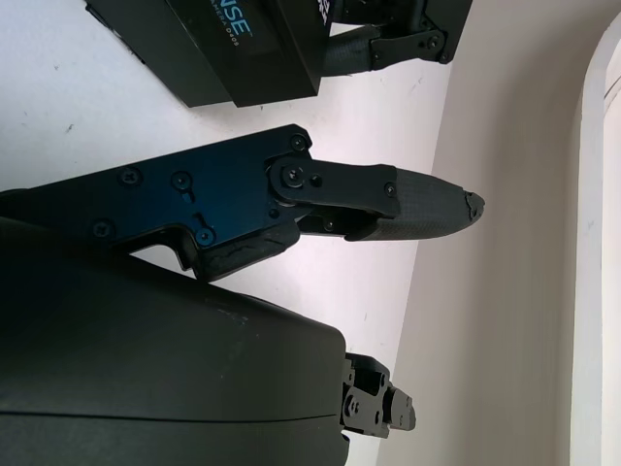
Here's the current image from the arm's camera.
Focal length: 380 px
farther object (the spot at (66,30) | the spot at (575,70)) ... The spot at (575,70).
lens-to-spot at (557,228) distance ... 80.7 cm.
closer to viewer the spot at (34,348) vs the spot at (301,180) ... The spot at (34,348).
